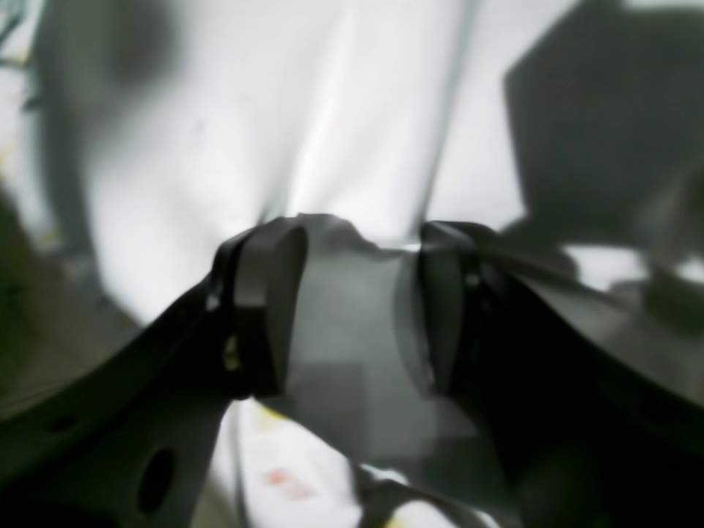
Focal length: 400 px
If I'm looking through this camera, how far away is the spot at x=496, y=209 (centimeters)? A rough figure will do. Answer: 10cm
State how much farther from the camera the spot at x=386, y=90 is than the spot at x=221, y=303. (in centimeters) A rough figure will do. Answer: 2cm
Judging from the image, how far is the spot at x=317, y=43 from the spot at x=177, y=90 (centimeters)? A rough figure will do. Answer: 5cm
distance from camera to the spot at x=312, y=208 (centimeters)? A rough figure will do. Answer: 11cm
